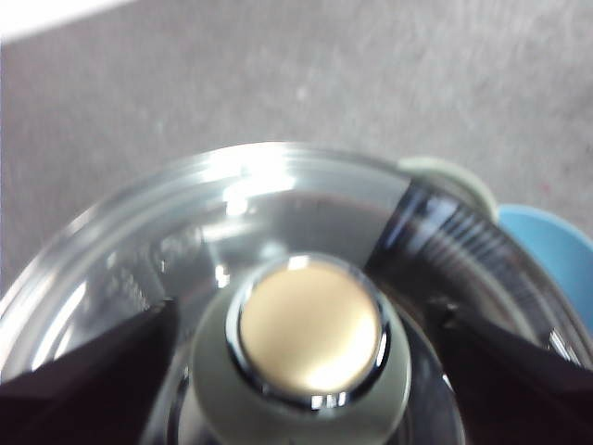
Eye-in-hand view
Where is the knob near (310, 335) left-right relative to the gripper fingers, and how far (cm)?
0.2 to the right
